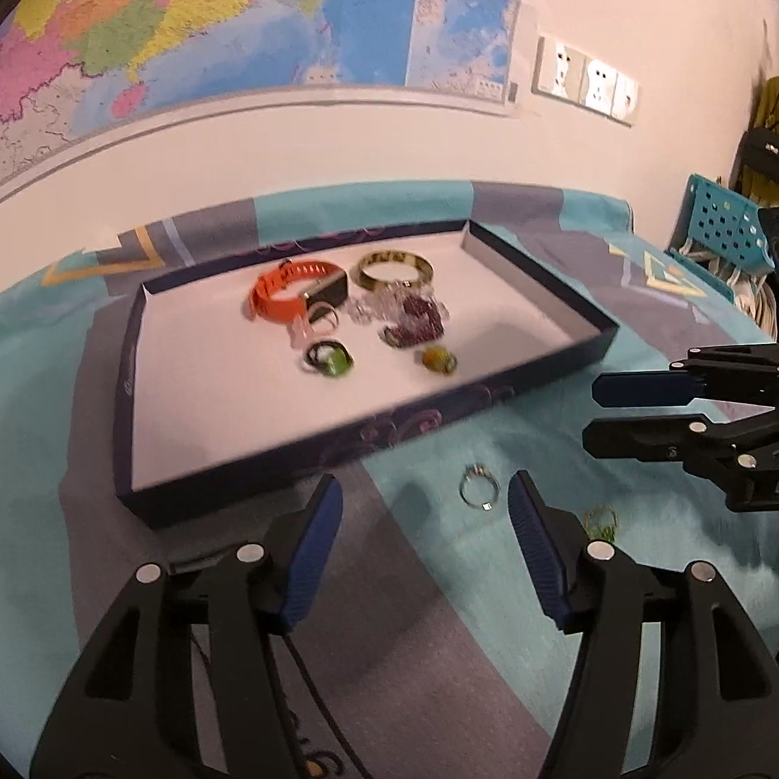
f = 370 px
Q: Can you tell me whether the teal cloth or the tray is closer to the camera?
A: The teal cloth.
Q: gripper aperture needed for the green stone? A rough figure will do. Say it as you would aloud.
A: Twenty-one millimetres.
